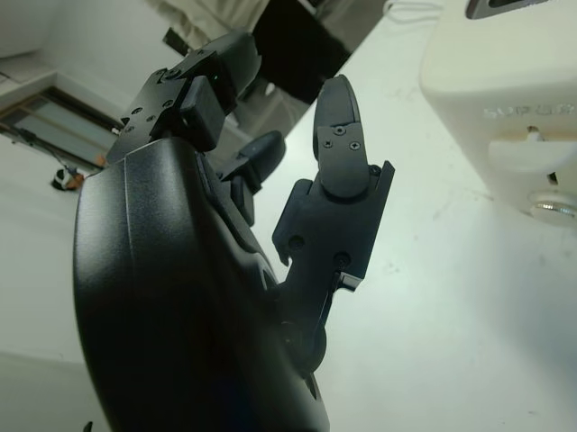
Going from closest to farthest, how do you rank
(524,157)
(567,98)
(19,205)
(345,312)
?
1. (567,98)
2. (524,157)
3. (345,312)
4. (19,205)

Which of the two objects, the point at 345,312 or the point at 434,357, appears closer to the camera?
the point at 434,357

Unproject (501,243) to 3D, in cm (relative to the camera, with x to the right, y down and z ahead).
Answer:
(18.5, 2.9, 22.3)

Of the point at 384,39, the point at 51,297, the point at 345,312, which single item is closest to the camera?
the point at 345,312

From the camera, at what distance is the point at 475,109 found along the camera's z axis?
137mm

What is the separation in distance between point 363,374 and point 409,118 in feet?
0.985

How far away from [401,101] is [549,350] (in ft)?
1.004

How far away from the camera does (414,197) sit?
29.5cm

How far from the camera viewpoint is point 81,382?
114.7 cm

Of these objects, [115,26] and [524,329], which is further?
[115,26]

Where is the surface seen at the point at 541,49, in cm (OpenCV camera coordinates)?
(11.2, -6.9, 11.0)

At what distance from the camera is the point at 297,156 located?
19.43 inches

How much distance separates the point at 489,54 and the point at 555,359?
0.201 m

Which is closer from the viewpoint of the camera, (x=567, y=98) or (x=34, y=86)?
(x=567, y=98)

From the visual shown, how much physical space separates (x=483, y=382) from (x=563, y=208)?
0.137m

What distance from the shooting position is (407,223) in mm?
288

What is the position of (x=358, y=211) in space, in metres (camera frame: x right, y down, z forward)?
(0.022, 0.001, 0.078)

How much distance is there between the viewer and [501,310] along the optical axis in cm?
20.5

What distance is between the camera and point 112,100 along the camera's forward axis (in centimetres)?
305.6

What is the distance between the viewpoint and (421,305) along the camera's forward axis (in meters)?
0.248

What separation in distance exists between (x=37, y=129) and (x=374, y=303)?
10.899 feet

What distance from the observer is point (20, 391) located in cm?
100.0

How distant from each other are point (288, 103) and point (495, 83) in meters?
2.043
